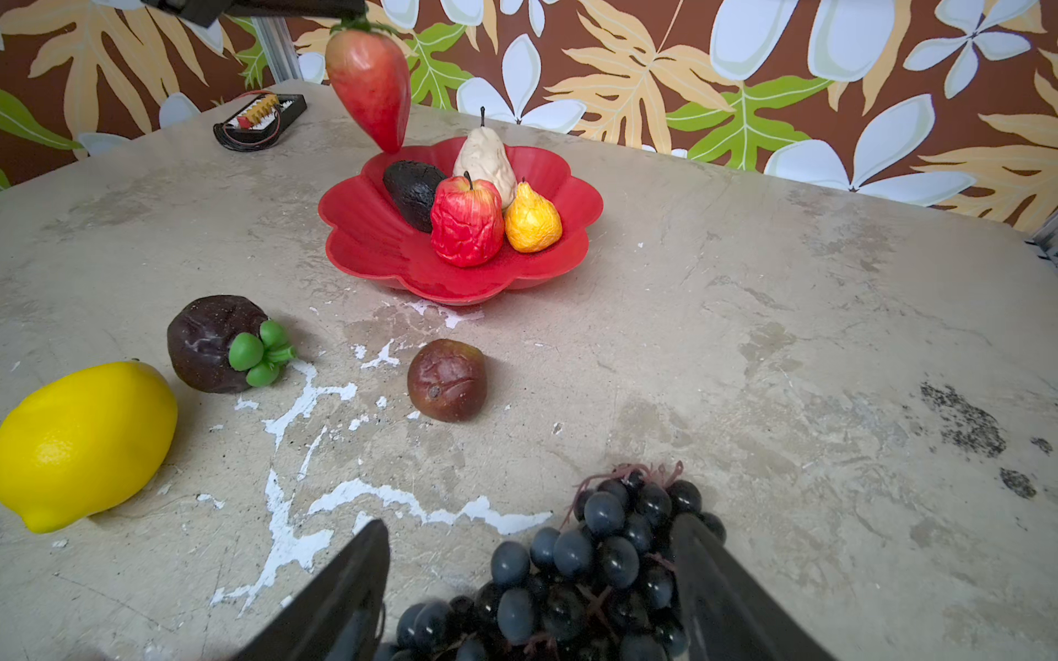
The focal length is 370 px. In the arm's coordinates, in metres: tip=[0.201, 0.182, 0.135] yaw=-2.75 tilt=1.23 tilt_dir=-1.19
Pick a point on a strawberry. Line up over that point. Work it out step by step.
Strawberry: pixel (370, 86)
Going straight down, the gripper lands at: (521, 604)
Gap right in the image: about -0.102 m
Gap up in the image: about 0.251 m
Image right, in the arm's axes = (cos(yaw), sin(yaw)) = (cos(-2.75), sin(-2.75)) = (-0.924, -0.382)
Image up, in the arm's axes = (-sin(yaw), cos(yaw)) = (0.382, -0.924)
Move = gap right * image right + gap up * image up = -0.102 * (-0.924, -0.382) + 0.251 * (0.382, -0.924) = (0.190, -0.193) m
New position = tip + move = (0.201, 0.182) + (0.190, -0.193) = (0.391, -0.011) m
Distance to move = sqrt(0.190^2 + (-0.193)^2) = 0.271 m
Already lined up (within 0.02 m)? 0.271 >= 0.02, so no
